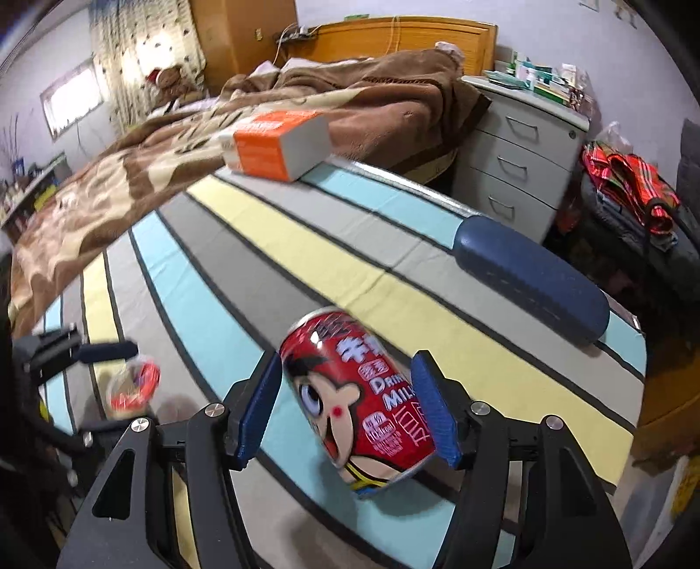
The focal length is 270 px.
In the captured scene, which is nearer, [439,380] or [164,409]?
[439,380]

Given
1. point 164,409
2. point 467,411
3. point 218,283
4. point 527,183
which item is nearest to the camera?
point 467,411

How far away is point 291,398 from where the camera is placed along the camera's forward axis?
0.488ft

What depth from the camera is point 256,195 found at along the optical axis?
0.952 ft

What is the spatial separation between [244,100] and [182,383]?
846 mm

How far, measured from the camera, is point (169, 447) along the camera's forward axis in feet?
0.193

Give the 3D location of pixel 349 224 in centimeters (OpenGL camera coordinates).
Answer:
(0.6, 5.9, -24.0)

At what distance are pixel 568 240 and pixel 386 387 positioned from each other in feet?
3.744

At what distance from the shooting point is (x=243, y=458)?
62 mm

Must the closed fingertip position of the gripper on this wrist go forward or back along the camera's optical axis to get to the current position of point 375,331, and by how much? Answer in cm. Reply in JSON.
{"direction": "forward", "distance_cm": 4.3}

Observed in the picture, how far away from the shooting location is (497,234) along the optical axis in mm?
183

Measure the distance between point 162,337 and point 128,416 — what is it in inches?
3.59

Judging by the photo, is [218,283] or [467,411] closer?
[467,411]

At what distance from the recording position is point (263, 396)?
0.291 ft

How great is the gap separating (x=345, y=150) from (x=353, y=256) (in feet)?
1.194

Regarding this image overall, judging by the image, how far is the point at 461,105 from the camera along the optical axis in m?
0.579

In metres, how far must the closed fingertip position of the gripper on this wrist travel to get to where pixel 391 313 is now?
0.063

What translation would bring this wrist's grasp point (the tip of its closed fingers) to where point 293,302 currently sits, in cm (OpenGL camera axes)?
(-3.7, 2.7, -6.3)

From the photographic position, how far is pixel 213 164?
43.3cm

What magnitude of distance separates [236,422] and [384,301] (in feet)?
0.443

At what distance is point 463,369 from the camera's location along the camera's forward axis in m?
0.149

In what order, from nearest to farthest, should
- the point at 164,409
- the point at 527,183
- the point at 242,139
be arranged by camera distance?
the point at 164,409 < the point at 242,139 < the point at 527,183

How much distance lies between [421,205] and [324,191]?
10.5 centimetres

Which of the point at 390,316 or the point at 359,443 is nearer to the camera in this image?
the point at 359,443

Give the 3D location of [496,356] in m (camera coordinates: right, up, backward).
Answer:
(0.100, -0.044, -0.151)

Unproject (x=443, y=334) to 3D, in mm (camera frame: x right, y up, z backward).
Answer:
(66, -29, -166)

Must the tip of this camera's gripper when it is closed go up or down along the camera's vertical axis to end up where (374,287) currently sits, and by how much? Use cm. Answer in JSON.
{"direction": "up", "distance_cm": 3.8}
